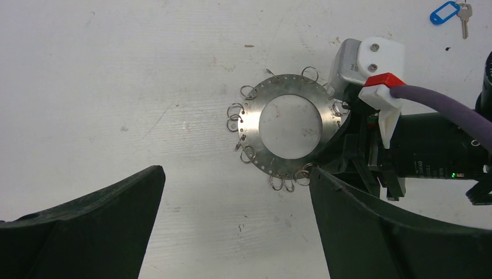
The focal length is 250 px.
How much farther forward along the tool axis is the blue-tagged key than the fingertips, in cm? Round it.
About 29 centimeters
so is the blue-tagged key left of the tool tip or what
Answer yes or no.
No
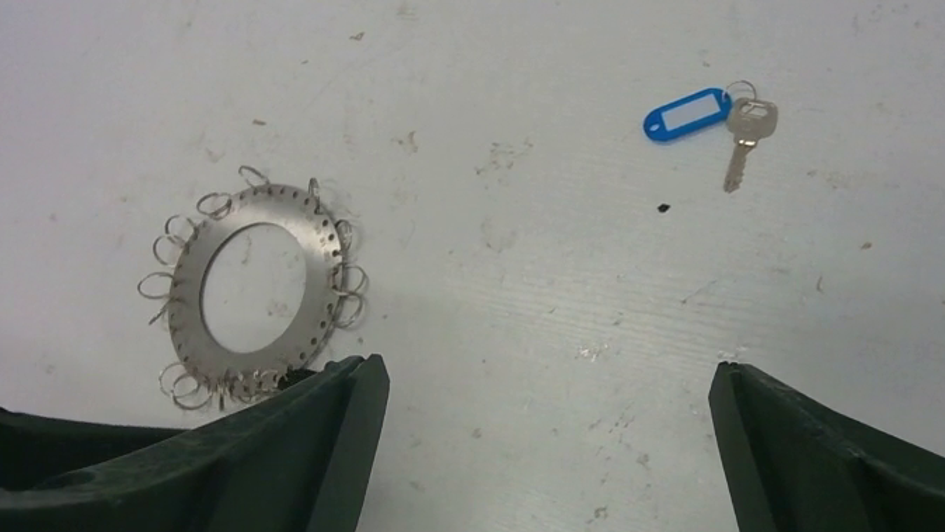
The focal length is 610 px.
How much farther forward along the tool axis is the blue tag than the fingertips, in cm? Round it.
About 21 centimeters
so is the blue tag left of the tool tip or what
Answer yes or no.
No
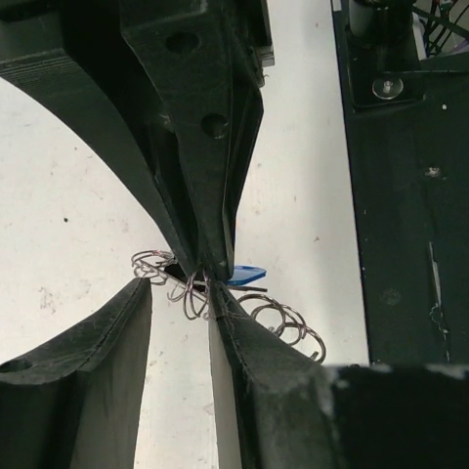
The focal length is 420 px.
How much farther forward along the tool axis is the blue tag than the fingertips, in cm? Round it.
About 3 centimeters
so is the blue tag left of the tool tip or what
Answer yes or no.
No
